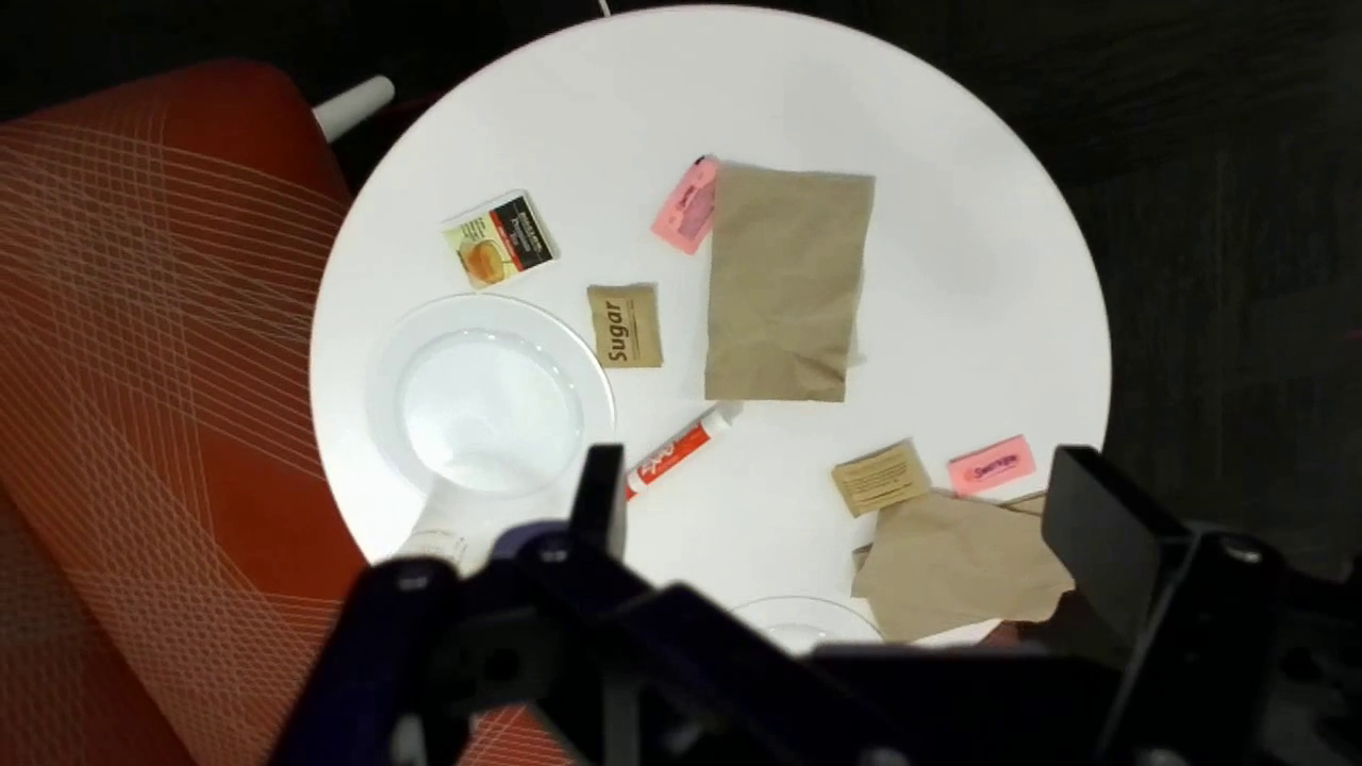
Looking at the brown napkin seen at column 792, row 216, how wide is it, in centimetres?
10.8 cm
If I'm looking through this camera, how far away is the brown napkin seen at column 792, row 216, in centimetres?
54.5 cm
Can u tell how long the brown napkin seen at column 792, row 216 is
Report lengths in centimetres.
16.5 cm
